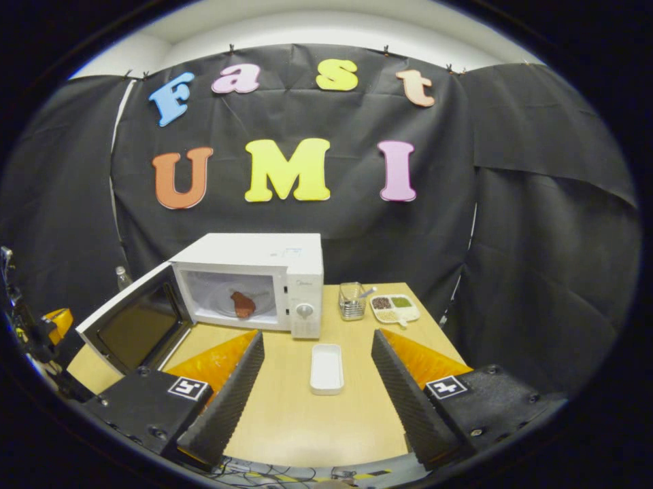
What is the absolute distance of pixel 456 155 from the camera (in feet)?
2.710

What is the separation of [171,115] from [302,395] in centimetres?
131.7

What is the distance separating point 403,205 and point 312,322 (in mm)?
680

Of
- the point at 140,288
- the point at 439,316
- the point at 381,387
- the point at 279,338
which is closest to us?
the point at 140,288

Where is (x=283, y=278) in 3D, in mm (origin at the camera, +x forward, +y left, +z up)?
(524, 106, -96)

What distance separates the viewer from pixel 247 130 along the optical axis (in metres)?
0.780

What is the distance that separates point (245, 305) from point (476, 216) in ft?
3.692

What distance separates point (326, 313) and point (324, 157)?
70.4 cm

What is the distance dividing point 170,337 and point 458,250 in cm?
127.9

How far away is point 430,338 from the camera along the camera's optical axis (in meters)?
0.567

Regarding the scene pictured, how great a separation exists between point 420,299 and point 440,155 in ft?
2.758

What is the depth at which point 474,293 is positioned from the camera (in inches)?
36.44

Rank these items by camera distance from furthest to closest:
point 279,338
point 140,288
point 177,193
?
point 177,193, point 279,338, point 140,288

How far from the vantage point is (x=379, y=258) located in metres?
0.989

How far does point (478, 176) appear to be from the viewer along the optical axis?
2.736ft

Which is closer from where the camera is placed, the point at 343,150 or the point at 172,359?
the point at 172,359

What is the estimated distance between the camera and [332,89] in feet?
2.425

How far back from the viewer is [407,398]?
0.223 ft

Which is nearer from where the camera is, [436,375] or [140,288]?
[436,375]

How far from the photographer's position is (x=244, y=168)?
83.7cm

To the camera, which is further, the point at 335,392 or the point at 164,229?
the point at 164,229

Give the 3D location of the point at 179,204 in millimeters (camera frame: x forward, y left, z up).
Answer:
(817, 665, 214)

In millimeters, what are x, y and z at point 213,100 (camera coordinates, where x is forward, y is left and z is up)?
(670, 488, 754)
